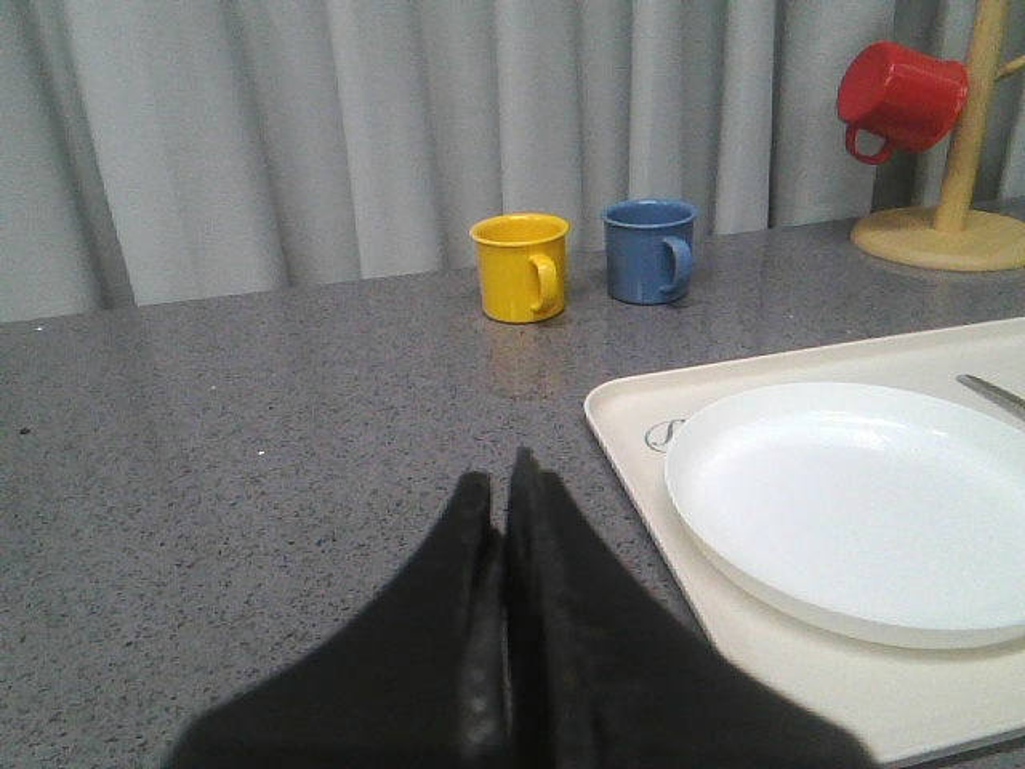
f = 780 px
In this gripper camera view, is the red mug too wide to fit between fingers that open to 0.2 m? Return JSON.
=> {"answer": false}
Given the location of the wooden mug stand at (948, 236), what camera-frame translation (left/right, up/down, forward/back) would bring the red mug at (902, 95) to it? [metres] A rough figure will do. Count left and down and forward as positive. Return JSON.
=> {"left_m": -0.08, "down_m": 0.10, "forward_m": 0.09}
Toward the tray at (916, 705): does the red mug go closer to the camera or farther from the camera? Return JSON.
=> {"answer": "closer"}
